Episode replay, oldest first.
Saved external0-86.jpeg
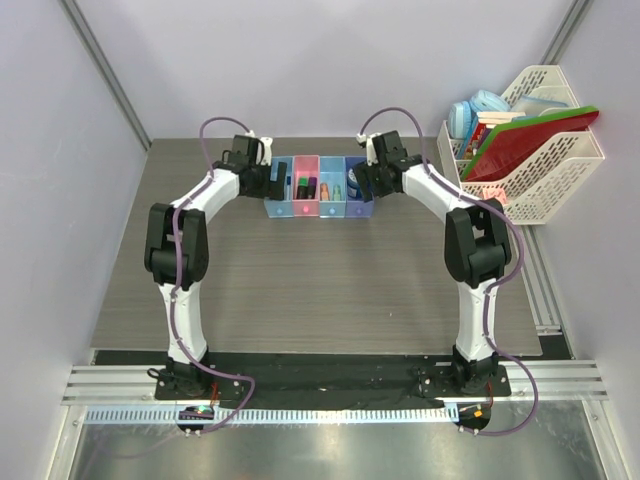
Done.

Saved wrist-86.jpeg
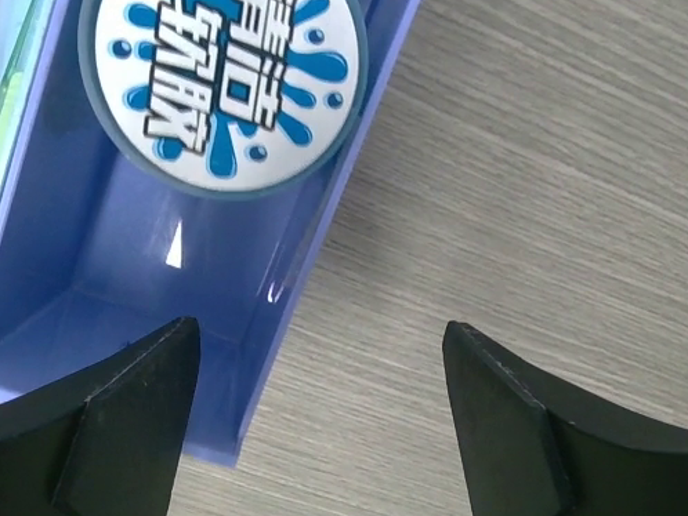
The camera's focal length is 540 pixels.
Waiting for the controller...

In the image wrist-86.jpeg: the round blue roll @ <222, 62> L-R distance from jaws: Left by 2.0 cm
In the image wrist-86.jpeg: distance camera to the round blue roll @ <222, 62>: 11.5 cm
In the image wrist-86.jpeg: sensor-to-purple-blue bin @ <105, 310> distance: 19.3 cm
